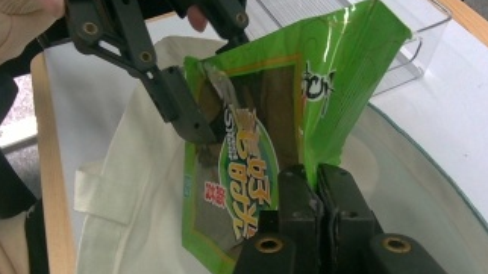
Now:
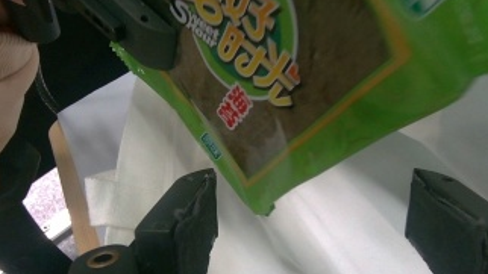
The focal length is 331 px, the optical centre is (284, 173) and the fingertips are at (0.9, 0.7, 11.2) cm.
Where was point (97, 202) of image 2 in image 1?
[82, 193]
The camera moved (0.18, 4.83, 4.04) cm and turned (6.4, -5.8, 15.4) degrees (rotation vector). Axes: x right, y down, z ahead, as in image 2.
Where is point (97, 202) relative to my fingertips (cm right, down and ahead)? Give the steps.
In image 1: (82, 193)
Lens distortion: small
With the camera's turn undone = (82, 193) rotated by (-6.4, 5.8, -15.4) degrees = (138, 275)
Shift in y = 275 - 202 = 73 px
Pixels from centre = 275 - 173 = 102 px
Depth = (focal length · move down - pixels from centre · move ahead) / shift = (331 · 4.83 - 102 · 4.04) / 73 = (1598.73 - 412.08) / 73 = 1186.65 / 73 = 16.3 cm
Right of the camera = (x - centre x) · depth / focal length = (97 - 284) · 16.3 / 331 = -9.2 cm
Down from the camera = (y - centre y) · depth / focal length = (202 - 173) · 16.3 / 331 = 1.4 cm
From the fingertips = (right, down, depth) - fingertips = (-9.2, 1.4, 16.3) - (0.9, 0.7, 11.2) = (-10.1, 0.7, 5.1) cm
Would the fingertips close on that exact spot? no
